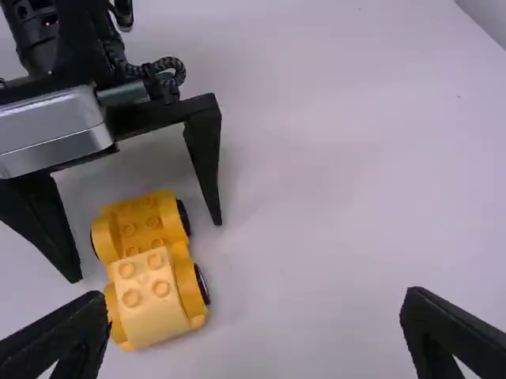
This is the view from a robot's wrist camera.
Need the left-right offset of the block located at (146, 303) wrt the fingertips. (Unit: mm) Roughly is fine.
=> left by 59
